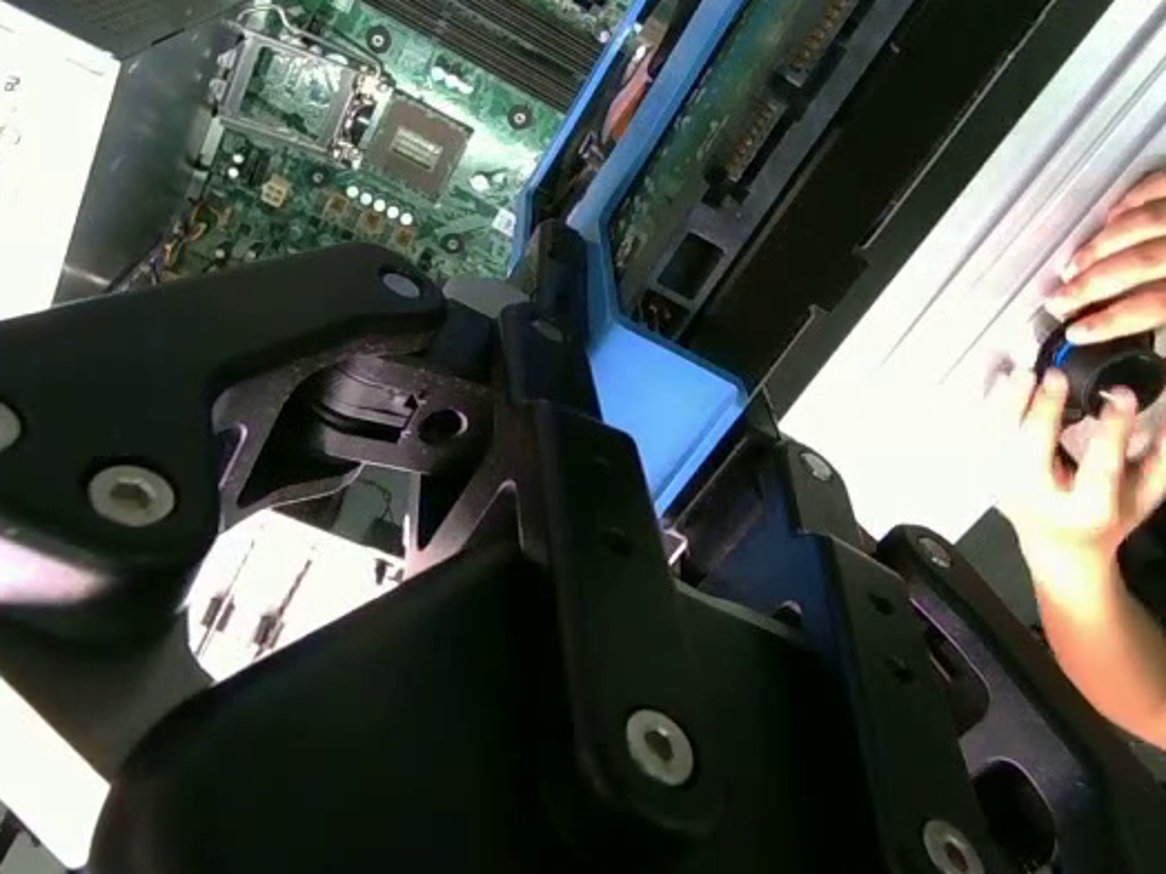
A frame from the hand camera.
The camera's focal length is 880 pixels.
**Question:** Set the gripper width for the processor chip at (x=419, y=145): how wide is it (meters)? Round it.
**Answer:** 0.04 m

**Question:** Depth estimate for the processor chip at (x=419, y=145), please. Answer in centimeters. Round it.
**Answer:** 43 cm

